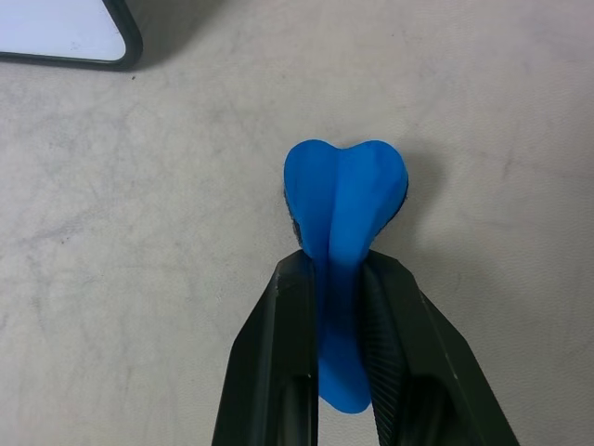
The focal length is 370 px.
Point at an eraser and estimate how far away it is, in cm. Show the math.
Pixel: (344, 200)
Endpoints: (345, 149), (345, 412)
Apparent size = 412 − 149 = 263 px
True size ≈ 6.7 cm
Distance = focal length × true size / apparent size = 370 × 6.7 / 263 = 9.4 cm
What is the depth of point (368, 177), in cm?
9.3
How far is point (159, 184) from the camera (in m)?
0.124
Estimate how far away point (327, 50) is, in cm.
12.5
